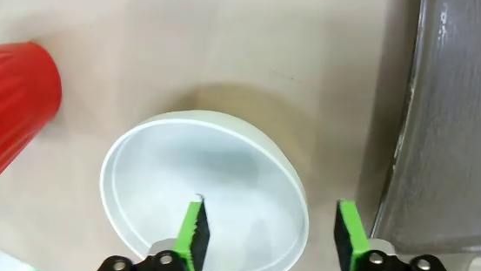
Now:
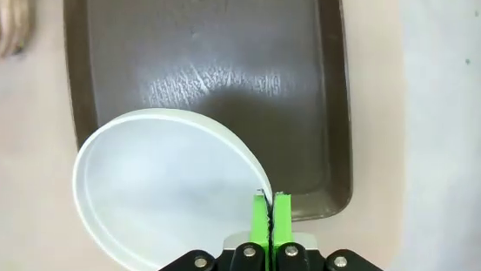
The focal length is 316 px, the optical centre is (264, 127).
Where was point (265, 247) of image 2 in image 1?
on the gripper
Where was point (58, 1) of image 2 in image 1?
out of view
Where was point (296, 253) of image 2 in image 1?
on the gripper
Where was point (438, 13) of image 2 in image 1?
out of view
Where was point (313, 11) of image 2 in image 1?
out of view
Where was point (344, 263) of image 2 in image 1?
on the gripper
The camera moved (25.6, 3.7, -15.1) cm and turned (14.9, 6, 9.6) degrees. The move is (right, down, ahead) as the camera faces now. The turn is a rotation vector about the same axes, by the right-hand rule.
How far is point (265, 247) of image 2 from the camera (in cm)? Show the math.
Same point in image 1: it moves with the camera, so can't triangulate
Estimated depth ≈ 11.5 cm
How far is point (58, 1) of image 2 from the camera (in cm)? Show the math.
Same point in image 1: out of view, so can't triangulate
Estimated depth ≈ 29.8 cm
